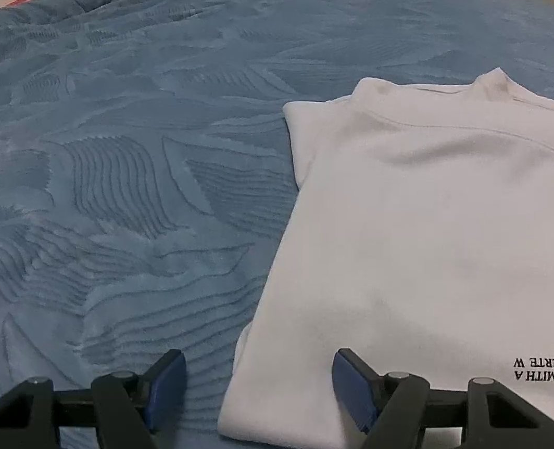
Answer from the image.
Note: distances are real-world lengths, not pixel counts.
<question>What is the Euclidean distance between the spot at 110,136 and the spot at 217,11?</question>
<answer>45.0 centimeters or so.</answer>
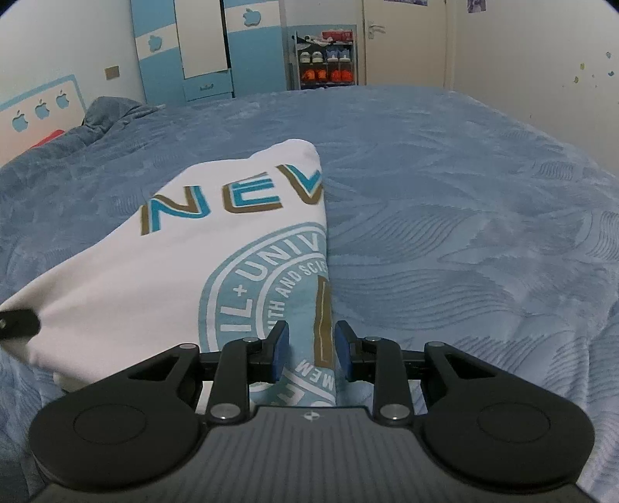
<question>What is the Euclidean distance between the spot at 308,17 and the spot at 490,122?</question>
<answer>191.2 centimeters or so.</answer>
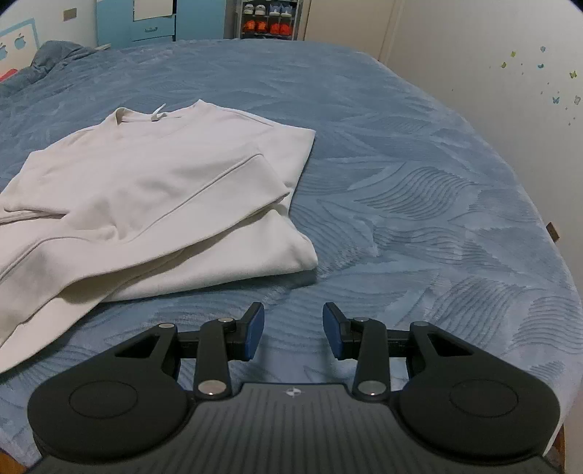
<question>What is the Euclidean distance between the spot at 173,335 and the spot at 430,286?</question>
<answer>21.4 centimeters or so.</answer>
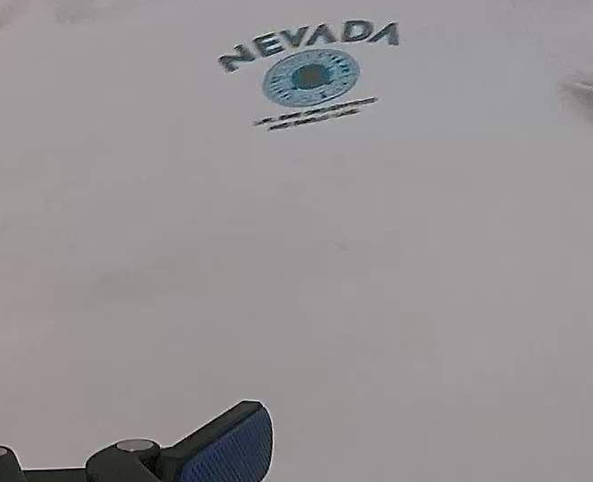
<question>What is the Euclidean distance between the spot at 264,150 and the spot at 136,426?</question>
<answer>12.3 centimeters or so.</answer>
